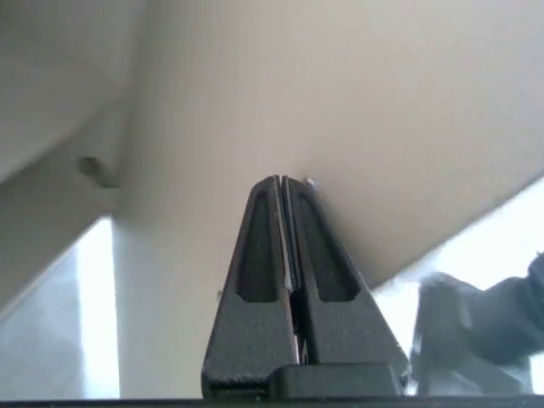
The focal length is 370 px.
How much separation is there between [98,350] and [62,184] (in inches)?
12.53

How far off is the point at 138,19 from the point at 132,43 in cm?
3.3

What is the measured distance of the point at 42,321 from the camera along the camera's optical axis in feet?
2.092

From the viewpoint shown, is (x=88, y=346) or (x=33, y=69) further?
(x=88, y=346)

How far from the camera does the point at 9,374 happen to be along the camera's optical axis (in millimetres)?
573

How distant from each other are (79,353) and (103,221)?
0.242m

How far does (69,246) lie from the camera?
612mm

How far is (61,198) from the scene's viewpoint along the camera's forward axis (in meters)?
0.650

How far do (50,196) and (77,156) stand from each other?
112 mm

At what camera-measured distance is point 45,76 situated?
1.454 ft

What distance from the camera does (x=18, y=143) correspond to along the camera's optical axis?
0.382 meters

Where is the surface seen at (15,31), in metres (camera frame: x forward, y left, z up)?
(0.465, 0.339, 0.229)

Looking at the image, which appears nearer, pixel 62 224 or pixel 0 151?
pixel 0 151

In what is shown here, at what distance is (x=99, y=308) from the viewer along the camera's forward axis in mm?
698

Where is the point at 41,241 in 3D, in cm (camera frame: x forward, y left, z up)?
(59.4, 38.9, -6.4)

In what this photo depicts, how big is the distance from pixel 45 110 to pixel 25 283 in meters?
0.293

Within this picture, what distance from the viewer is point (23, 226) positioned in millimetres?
594

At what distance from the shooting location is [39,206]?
62.4 centimetres

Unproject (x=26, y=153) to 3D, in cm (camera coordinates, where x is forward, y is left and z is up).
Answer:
(37.9, 26.4, 5.4)

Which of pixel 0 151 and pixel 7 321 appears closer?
pixel 0 151
